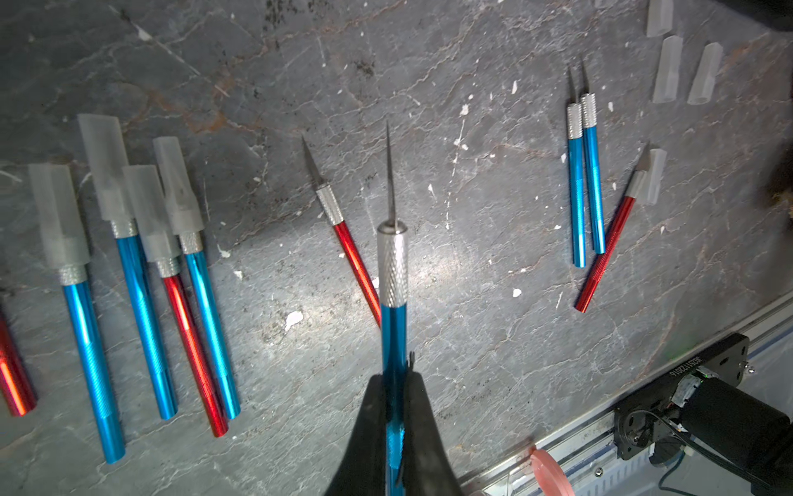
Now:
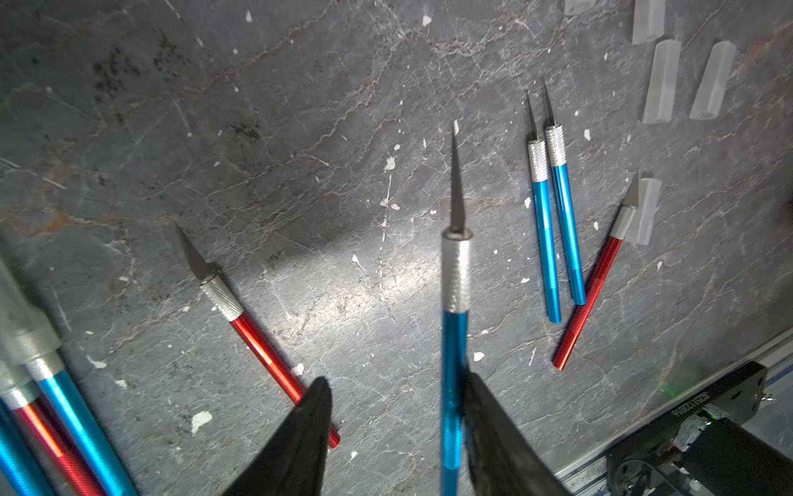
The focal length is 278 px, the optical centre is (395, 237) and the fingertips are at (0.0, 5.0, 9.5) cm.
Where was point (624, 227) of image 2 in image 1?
[637, 188]
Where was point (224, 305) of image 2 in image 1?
[331, 212]
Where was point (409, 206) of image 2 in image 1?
[475, 148]
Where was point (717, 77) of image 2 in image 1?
[709, 70]
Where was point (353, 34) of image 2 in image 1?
[449, 2]
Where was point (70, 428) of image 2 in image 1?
[200, 304]
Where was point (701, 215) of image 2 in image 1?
[695, 189]
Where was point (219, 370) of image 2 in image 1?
[315, 273]
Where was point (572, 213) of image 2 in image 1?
[598, 170]
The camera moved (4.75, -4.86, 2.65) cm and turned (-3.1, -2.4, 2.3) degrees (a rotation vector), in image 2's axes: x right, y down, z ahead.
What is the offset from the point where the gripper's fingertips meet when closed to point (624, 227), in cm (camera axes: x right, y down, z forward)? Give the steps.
Match in image 1: (637, 188)
Lens distortion: small
With the camera's turn undone = (637, 188) rotated by (3.1, 2.4, -2.3) degrees = (659, 160)
Shift in y = 160 - 227 = -67 px
Pixels from centre = 160 - 237 = -77 px
Depth = (focal length × move down - pixels from centre × move ahead) / shift = (278 × (-4.86) - (-77) × 2.65) / (-67) = (-1351.08 - (-204.05)) / (-67) = -1147.03 / (-67) = 17.1 cm
Right of the camera = (x - centre x) × depth / focal length = (624 - 395) × 17.1 / 278 = 14.1 cm
Down from the camera = (y - centre y) × depth / focal length = (227 - 237) × 17.1 / 278 = -0.6 cm
Offset = (right, down, depth) - fingertips = (14.1, -0.6, 17.1) - (0.0, 5.0, 9.5) = (14.1, -5.6, 7.6) cm
Between the fingers? no
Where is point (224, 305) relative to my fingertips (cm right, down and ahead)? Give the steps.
Match in image 1: (331, 212)
Lens distortion: small
With the camera's turn undone = (331, 212) rotated by (3.1, 2.4, -2.3) degrees = (342, 199)
Shift in x = 342 - 224 = 118 px
Pixels from centre = 342 - 395 = -53 px
Depth = (focal length × move right - pixels from centre × move ahead) / shift = (278 × 4.75 - (-53) × 2.65) / 118 = (1320.5 - (-140.45)) / 118 = 1460.95 / 118 = 12.4 cm
Right of the camera ≈ -7.7 cm
Down from the camera ≈ 2.9 cm
Offset = (right, down, depth) - fingertips = (-7.7, 2.9, 12.4) - (0.0, 5.0, 9.5) = (-7.7, -2.1, 2.9) cm
Between the fingers? no
